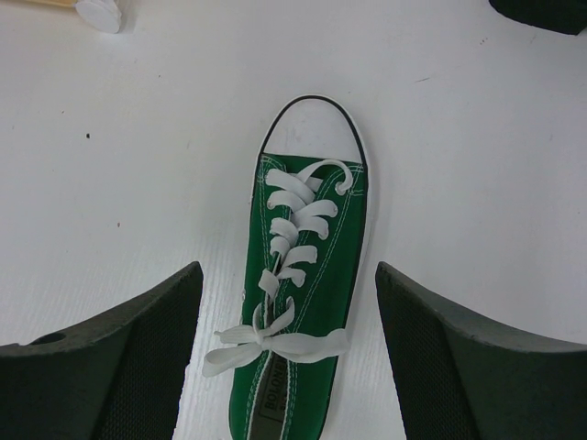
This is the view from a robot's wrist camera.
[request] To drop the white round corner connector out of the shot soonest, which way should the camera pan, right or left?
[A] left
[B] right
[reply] [B]
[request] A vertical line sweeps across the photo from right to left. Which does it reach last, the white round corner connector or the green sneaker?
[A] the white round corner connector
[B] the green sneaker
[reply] [A]
